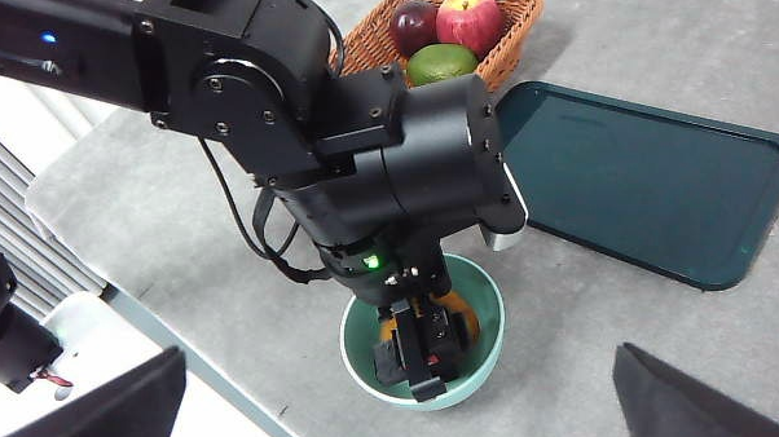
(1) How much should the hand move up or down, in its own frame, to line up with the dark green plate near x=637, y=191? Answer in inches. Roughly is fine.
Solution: 3 inches down
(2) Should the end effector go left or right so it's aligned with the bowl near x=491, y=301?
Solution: right
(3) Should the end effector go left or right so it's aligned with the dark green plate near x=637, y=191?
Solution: right
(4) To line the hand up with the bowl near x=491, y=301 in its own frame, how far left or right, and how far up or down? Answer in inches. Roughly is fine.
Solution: 3 inches right, 5 inches down
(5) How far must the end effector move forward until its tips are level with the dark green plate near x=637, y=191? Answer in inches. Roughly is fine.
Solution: 14 inches
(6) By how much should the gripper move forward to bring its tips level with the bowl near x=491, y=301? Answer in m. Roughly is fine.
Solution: 0.26 meters
